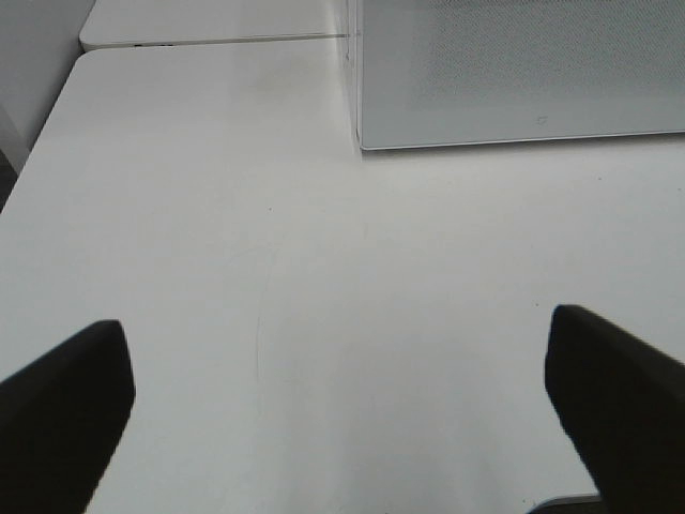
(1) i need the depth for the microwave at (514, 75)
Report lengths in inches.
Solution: 18.8 inches
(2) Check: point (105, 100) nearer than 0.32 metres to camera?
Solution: No
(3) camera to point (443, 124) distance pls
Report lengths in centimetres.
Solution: 51.5 centimetres
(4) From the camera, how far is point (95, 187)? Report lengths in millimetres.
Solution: 524 millimetres
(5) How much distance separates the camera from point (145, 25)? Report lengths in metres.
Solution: 0.738 metres
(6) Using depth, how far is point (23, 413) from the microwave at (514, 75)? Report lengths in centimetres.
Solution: 47.7 centimetres
